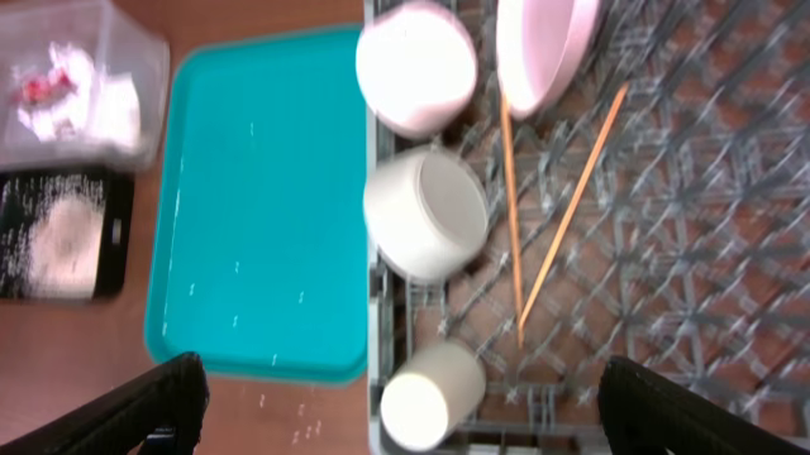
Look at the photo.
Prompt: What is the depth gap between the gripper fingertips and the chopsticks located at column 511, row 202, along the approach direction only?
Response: roughly 310 mm

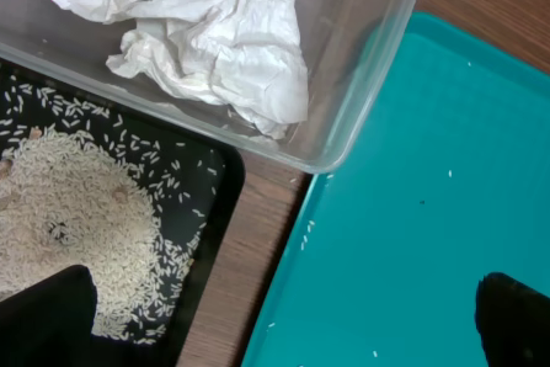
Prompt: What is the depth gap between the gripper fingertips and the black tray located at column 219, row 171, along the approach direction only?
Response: roughly 202 mm

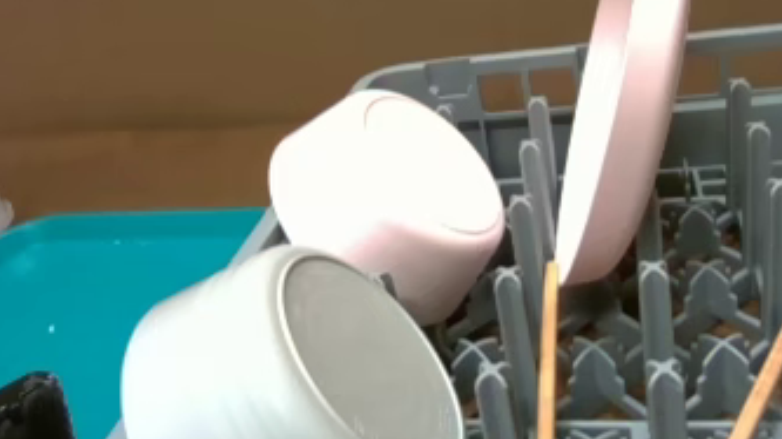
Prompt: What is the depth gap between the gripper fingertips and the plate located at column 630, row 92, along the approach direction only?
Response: roughly 182 mm

